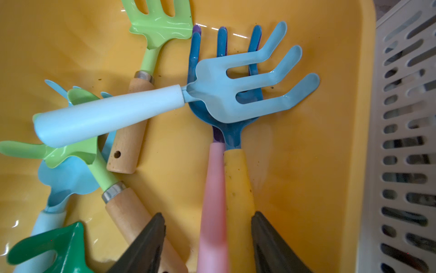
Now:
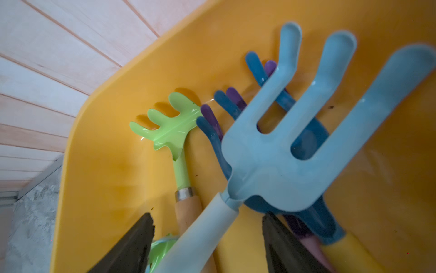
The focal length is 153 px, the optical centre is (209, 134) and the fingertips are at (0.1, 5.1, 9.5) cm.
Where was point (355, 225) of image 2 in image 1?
[247, 149]
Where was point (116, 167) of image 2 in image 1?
[82, 16]
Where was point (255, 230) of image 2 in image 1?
[184, 130]
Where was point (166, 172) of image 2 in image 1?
[132, 58]
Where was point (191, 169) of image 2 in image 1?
[156, 68]
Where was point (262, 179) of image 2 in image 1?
[211, 97]
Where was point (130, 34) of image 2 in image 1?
out of view
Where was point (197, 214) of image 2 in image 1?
[151, 89]
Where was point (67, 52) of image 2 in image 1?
out of view
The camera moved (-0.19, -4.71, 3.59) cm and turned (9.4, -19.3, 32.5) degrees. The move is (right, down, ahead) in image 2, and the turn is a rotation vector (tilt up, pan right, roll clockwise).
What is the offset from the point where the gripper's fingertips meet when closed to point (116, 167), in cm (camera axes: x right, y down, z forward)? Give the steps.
Same point in image 1: (82, 16)
Lens distortion: small, but non-square pixels can throw off triangulation
Depth by eye: about 15.5 cm
Right of the camera: about -9.4 cm
Down from the camera: about 3.1 cm
From the fingertips = (right, down, depth) - fingertips = (-9.4, 3.1, 15.5) - (0.1, 5.1, 9.5) = (-9.5, -2.0, 6.0) cm
Between the fingers? no
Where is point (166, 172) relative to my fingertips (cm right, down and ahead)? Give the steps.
Same point in image 1: (132, 58)
Lens distortion: small, but non-square pixels can throw off triangulation
Depth by eye: about 16.5 cm
Right of the camera: about -4.6 cm
Down from the camera: about 3.8 cm
From the fingertips = (right, down, depth) - fingertips = (-4.6, 3.8, 16.5) - (0.1, 5.1, 9.5) = (-4.7, -1.3, 7.0) cm
Between the fingers? no
